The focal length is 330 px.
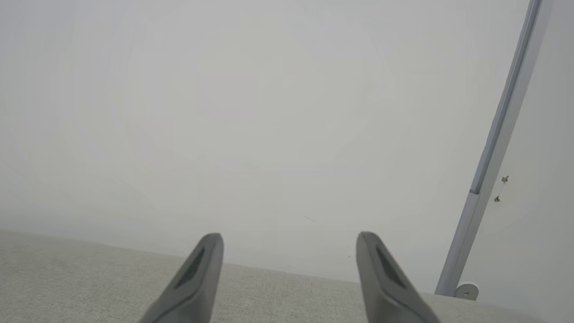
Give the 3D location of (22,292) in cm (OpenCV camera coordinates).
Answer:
(-27.8, 13.7, 32.5)

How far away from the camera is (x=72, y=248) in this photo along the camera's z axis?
420 millimetres

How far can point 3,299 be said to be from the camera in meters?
0.310

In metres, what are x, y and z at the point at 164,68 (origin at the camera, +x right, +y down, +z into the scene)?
(-0.188, -0.140, 0.507)

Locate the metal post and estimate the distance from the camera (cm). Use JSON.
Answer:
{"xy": [495, 146], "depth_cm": 54.5}

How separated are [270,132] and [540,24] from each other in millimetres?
433

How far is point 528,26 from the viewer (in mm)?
490

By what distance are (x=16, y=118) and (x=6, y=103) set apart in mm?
27

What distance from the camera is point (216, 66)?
504mm

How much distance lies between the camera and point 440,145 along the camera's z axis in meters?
0.527

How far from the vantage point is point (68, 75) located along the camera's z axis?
515 millimetres

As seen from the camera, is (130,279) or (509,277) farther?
(509,277)

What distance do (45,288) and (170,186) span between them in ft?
0.812

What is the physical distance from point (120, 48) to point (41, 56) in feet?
0.434

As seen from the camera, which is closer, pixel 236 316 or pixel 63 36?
pixel 236 316

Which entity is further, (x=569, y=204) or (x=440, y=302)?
(x=569, y=204)

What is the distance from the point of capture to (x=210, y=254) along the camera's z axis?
0.313ft

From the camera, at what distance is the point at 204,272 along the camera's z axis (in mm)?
90
